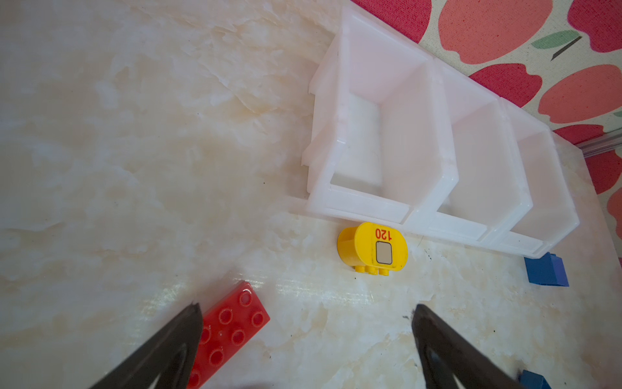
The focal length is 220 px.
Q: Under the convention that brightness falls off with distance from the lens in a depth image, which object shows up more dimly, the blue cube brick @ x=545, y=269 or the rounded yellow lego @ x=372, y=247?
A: the blue cube brick
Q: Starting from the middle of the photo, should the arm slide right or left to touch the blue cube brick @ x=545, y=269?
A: right
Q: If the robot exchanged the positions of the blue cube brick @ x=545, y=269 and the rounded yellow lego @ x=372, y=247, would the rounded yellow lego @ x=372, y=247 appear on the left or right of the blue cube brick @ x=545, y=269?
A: right
